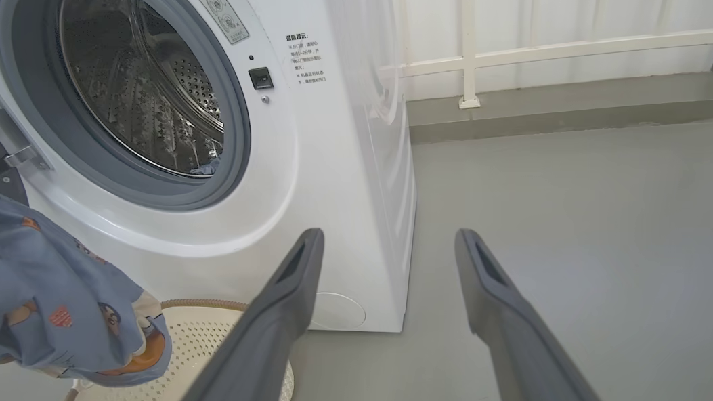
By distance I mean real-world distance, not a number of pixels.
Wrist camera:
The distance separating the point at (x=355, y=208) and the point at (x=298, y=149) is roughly 9.9 cm.
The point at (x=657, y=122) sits 87.7 cm from the camera.
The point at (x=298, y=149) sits 37.4 cm from the camera.
